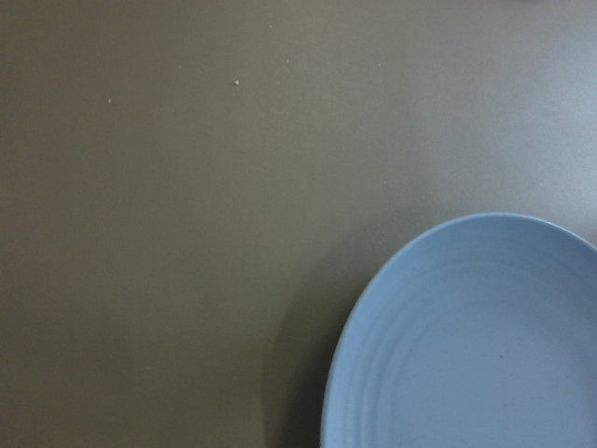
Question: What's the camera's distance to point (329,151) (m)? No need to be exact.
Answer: 0.25 m

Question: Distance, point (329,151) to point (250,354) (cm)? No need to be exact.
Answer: 12 cm

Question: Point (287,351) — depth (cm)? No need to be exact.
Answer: 21 cm

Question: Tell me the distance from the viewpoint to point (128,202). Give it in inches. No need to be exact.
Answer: 8 in

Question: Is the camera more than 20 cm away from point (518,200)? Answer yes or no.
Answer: yes

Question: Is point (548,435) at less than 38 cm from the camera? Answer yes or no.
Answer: yes

